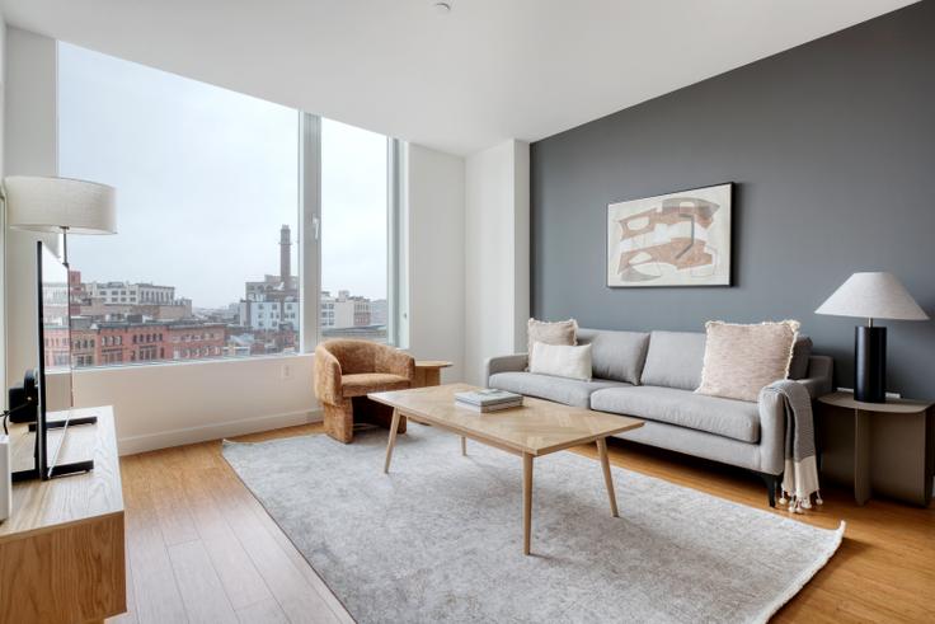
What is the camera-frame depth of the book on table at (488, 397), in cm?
265.8
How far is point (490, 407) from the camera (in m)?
2.620
